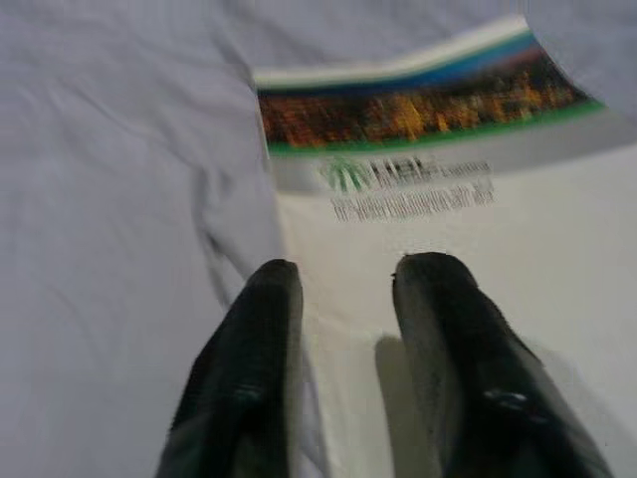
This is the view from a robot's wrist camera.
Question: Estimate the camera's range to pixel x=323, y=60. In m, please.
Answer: 0.301 m.

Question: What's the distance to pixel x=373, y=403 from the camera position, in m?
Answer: 0.109 m.

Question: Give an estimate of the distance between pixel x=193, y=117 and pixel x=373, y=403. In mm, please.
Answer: 258 mm.

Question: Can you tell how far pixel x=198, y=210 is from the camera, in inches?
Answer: 9.8 in.

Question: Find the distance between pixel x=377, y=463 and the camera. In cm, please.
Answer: 10.0 cm.

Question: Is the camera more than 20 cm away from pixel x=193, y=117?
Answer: Yes.

